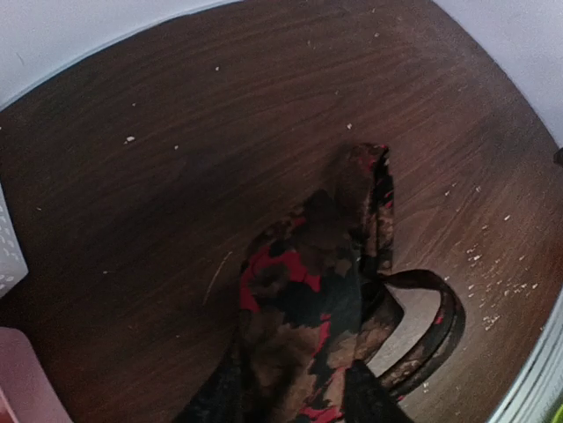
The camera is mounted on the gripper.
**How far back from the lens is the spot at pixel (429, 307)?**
About 11.4 in

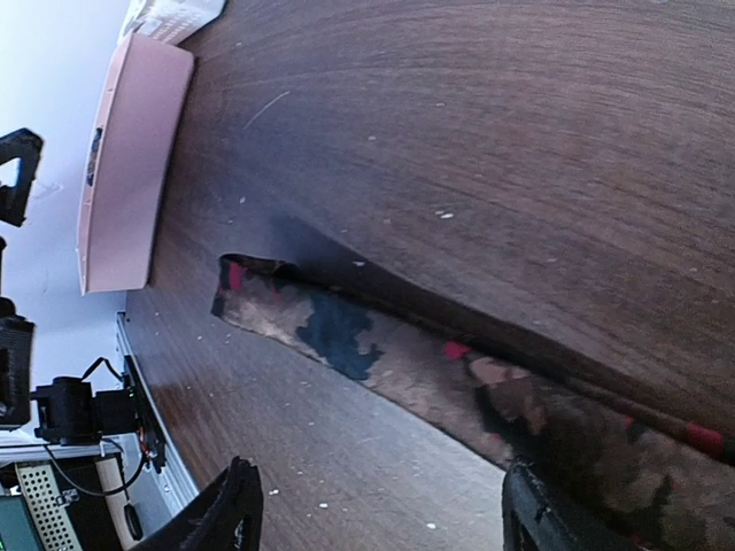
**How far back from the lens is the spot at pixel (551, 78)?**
About 4.3 in

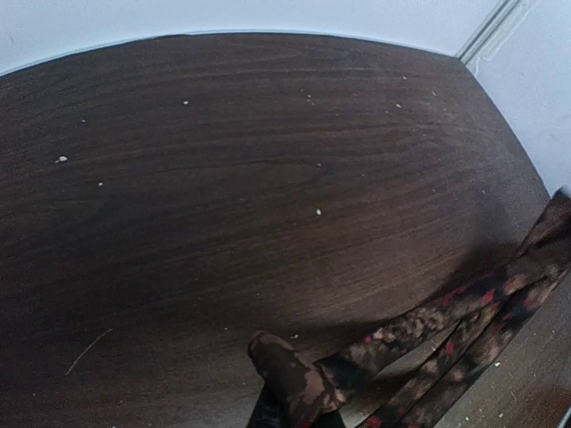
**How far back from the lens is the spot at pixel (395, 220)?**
About 11.8 in

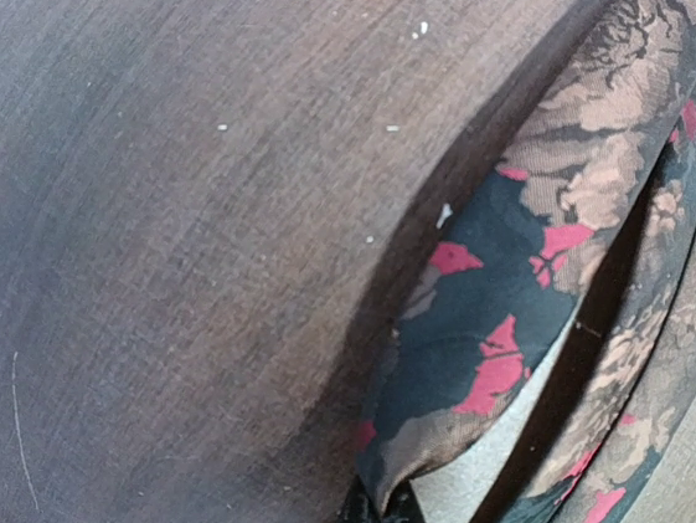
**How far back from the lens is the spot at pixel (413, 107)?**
About 3.7 in

